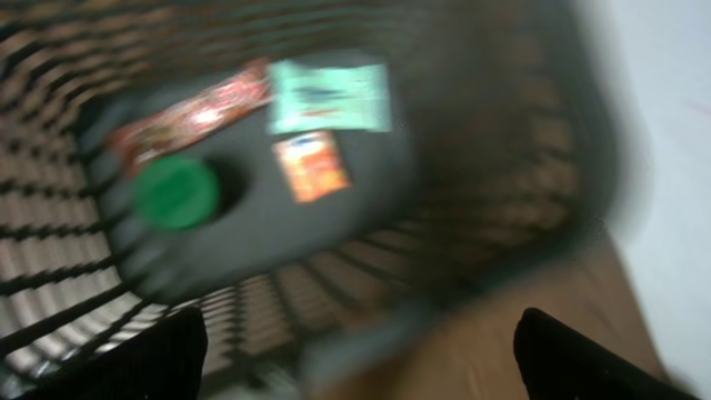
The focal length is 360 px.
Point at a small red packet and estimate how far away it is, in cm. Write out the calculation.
Position in the image: (307, 153)
Edge pixels: (300, 136), (324, 195)
Span in the image = √((324 − 300)² + (195 − 136)²) = 64 px
Physical span ≈ 7.5 cm
Depth = focal length × physical span / span in the image = 360 × 7.5 / 64 = 42.2 cm
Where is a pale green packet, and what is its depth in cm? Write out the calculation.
Position in the image: (327, 98)
Edge pixels: (275, 97), (388, 95)
Span in the image = √((388 − 275)² + (97 − 95)²) = 113 px
Physical span ≈ 13.9 cm
Depth = focal length × physical span / span in the image = 360 × 13.9 / 113 = 44.3 cm
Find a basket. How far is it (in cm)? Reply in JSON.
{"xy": [502, 118], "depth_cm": 30.6}
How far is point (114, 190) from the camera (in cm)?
37.3
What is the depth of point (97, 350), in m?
0.26
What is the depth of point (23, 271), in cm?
24.4
